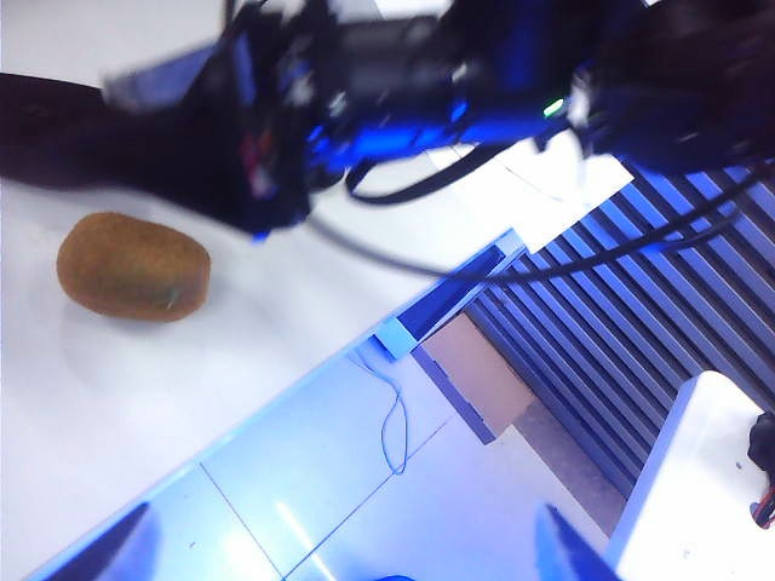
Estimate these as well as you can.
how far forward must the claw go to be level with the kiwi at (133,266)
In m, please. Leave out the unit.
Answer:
0.166
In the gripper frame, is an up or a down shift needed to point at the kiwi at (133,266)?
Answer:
down
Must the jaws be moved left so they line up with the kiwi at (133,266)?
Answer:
yes
